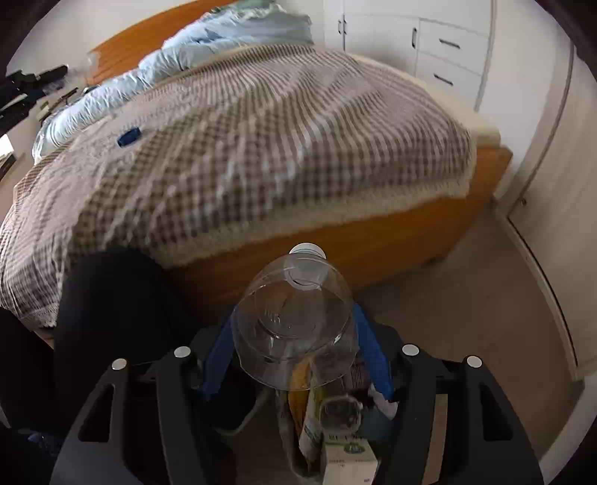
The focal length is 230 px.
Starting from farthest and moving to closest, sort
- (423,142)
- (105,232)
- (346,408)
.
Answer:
(346,408), (423,142), (105,232)

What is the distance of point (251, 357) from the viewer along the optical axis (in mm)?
114

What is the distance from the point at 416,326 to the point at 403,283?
13.4 cm

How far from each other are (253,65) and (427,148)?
65.9 centimetres

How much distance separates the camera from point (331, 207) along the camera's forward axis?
25.3 cm

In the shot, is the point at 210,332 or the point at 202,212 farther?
the point at 202,212

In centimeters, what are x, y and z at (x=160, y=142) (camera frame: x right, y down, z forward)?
(-19.3, -14.9, 25.9)

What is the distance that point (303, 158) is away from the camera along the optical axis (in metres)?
0.214

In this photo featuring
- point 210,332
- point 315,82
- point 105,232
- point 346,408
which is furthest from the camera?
point 315,82

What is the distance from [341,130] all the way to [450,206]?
274 millimetres

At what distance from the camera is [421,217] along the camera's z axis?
0.351 meters

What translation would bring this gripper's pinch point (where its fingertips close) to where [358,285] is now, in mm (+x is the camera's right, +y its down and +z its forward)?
(138, 50, 383)

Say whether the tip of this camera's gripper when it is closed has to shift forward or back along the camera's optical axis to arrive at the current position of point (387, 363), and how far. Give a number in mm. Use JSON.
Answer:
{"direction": "back", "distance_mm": 60}

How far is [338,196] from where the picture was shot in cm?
24.4

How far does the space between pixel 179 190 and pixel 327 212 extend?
0.161 metres

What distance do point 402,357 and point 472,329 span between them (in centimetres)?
67.6

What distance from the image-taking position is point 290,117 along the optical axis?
0.854 feet

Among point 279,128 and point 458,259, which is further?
point 458,259

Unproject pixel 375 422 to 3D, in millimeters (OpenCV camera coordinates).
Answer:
(129, 286, 279)

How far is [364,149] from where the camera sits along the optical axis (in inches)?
8.88

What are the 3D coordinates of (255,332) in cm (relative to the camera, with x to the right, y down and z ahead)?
(-2.2, 4.6, 11.7)

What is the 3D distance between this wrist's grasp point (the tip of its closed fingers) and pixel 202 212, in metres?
0.143

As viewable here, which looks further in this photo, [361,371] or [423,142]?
[361,371]

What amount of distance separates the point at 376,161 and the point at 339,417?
381mm

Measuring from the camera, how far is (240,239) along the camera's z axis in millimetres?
248

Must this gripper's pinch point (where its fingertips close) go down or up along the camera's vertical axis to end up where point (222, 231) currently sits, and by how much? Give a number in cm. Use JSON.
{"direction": "up", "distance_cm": 5.3}

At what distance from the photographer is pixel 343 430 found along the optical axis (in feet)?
0.934
